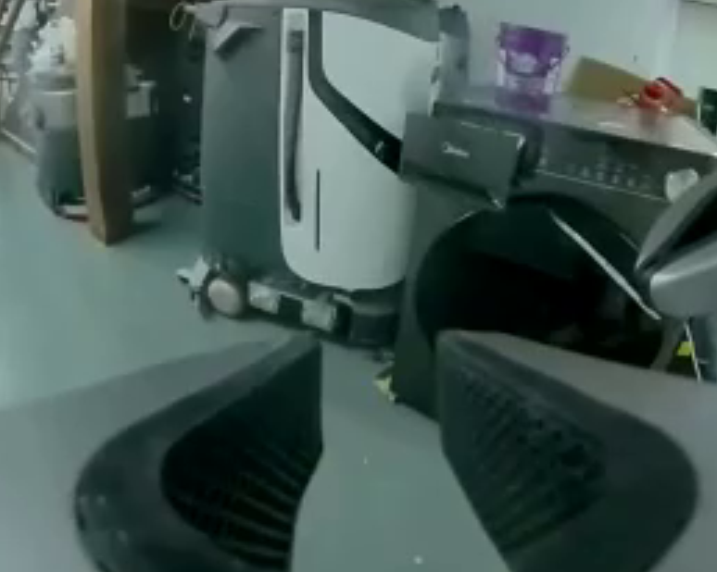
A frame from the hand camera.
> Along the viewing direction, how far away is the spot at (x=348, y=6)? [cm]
89.7 centimetres
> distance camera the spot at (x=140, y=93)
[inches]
71.5 inches
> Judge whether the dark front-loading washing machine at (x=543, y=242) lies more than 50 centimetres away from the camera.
yep
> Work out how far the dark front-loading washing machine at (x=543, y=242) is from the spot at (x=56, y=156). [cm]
211.0 centimetres
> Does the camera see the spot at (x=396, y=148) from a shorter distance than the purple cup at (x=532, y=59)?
nope
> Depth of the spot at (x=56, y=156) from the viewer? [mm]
1736 millimetres
